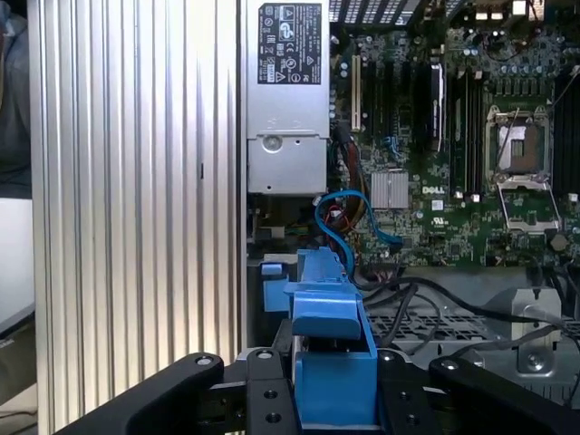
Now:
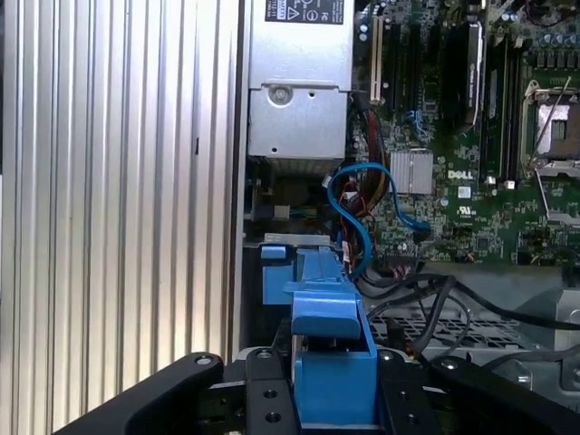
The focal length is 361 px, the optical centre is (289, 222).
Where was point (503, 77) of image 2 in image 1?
[465, 105]
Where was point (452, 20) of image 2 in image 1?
[420, 57]
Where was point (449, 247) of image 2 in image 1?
[426, 254]
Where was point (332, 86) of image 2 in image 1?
[313, 134]
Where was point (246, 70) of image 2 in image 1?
[243, 124]
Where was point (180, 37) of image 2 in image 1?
[184, 77]
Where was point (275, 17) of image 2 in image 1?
[265, 80]
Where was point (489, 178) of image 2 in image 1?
[457, 193]
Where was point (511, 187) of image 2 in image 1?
[476, 199]
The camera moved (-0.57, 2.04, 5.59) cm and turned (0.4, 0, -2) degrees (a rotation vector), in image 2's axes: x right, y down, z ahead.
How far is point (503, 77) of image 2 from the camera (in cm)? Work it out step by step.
Match in image 1: (465, 105)
Lens distortion: small
With the camera's turn undone = (465, 105) rotated by (-0.4, 0, 2) degrees = (469, 114)
Shift in y = 114 - 77 = 37 px
Pixels from centre = 114 - 222 = -108 px
Depth = (focal length * move down - pixels from centre * move ahead) / shift = (361 * 2.04 - (-108) * 5.59) / 37 = (736.44 - (-603.72)) / 37 = 1340.16 / 37 = 36.2 cm
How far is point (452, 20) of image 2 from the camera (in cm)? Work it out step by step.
Match in image 1: (420, 57)
Lens distortion: small
With the camera's turn undone = (420, 57) rotated by (-0.4, 0, 2) degrees = (425, 65)
Shift in y = 65 - 20 = 45 px
Pixels from centre = 65 - 222 = -157 px
Depth = (focal length * move down - pixels from centre * move ahead) / shift = (361 * 2.04 - (-157) * 5.59) / 45 = (736.44 - (-877.63)) / 45 = 1614.07 / 45 = 35.9 cm
